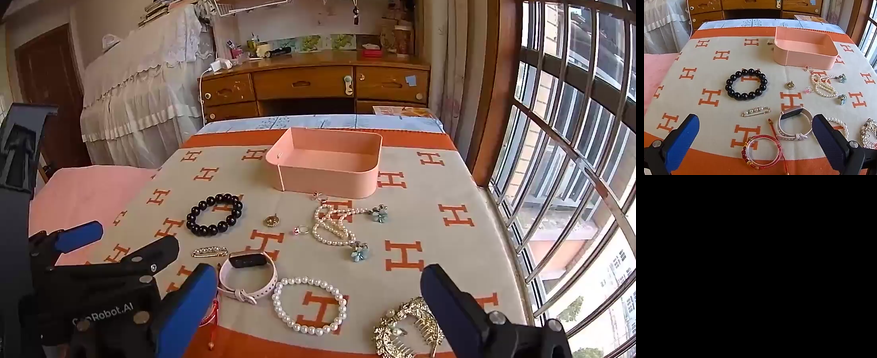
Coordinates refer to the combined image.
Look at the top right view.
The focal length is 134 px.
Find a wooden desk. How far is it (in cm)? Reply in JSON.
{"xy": [755, 2], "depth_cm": 94.3}
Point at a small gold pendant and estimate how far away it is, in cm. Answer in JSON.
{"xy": [790, 85], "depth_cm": 30.2}
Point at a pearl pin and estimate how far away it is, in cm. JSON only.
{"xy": [755, 111], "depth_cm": 26.2}
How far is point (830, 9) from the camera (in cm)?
87.3
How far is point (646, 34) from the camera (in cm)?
104.5
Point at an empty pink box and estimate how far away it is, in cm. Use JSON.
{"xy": [805, 56], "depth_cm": 31.2}
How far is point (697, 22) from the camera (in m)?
1.090
